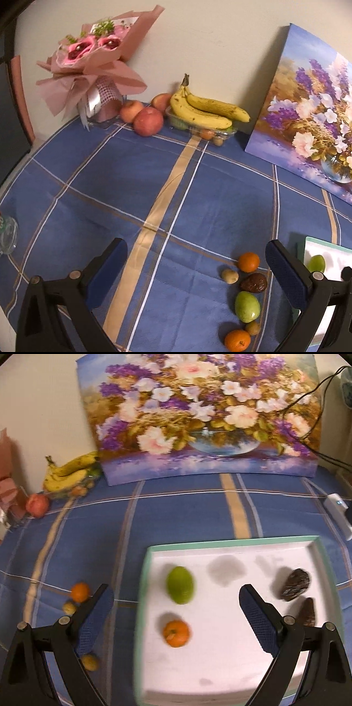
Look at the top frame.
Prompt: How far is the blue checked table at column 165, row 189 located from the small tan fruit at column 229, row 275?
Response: ~191 mm

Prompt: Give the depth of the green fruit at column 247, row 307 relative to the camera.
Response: ~162 mm

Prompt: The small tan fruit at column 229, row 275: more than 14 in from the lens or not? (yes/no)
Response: no

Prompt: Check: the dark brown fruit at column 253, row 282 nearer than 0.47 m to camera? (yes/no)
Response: yes

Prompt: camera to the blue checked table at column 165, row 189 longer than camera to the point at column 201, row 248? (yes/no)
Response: yes

